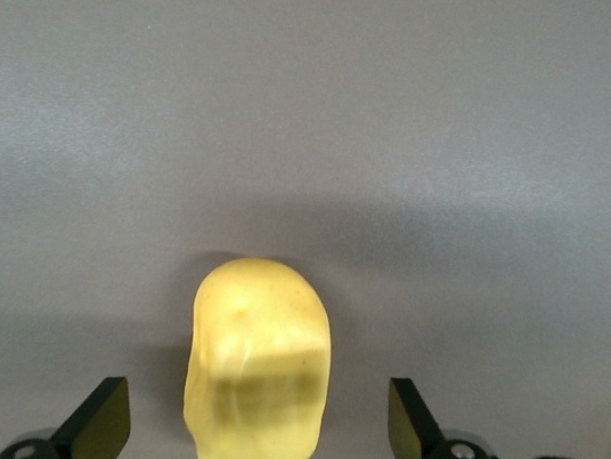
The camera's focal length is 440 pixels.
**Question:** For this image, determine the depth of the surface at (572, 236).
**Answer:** 21.7 cm

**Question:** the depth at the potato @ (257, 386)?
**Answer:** 15.2 cm

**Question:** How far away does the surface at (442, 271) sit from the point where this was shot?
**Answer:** 21.0 cm

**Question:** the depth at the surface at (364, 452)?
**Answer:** 21.3 cm

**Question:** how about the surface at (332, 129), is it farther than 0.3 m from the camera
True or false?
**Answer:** false

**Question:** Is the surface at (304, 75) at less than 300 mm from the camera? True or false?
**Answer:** true

